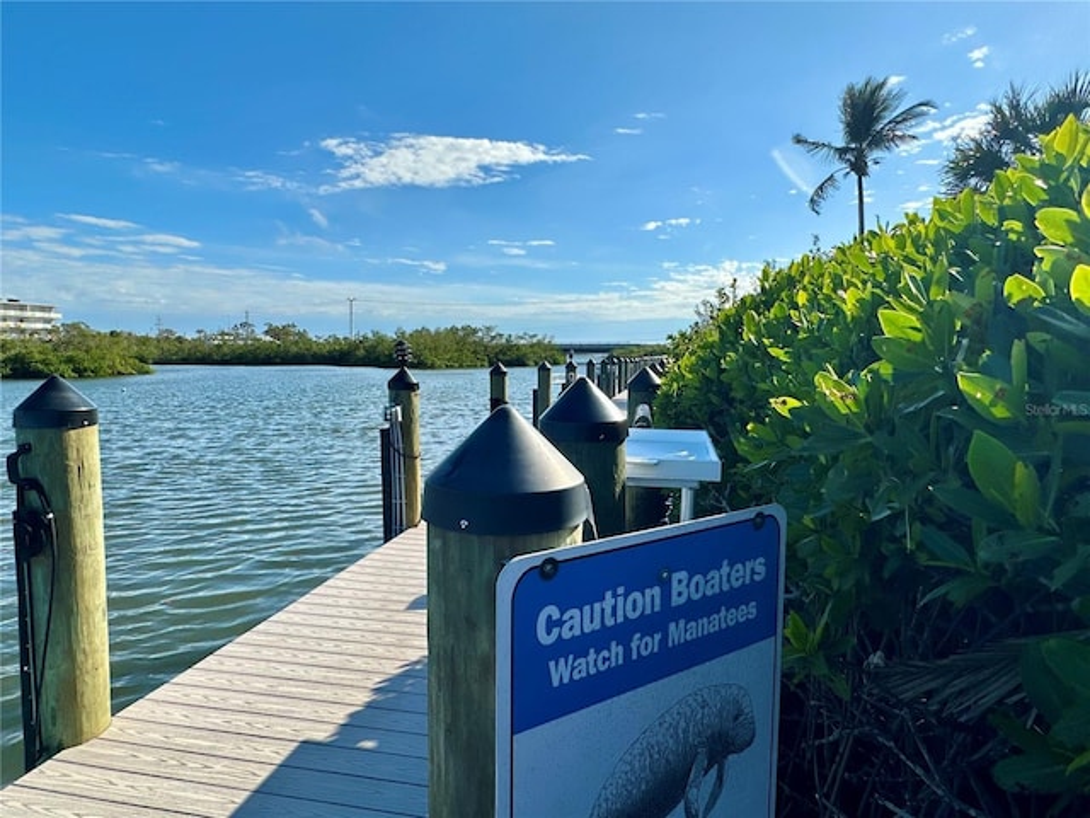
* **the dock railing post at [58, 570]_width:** 0.26 meters
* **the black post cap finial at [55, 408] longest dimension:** 0.24 meters
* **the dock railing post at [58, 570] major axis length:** 1.16 meters
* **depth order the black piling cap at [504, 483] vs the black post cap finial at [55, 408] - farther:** The black post cap finial
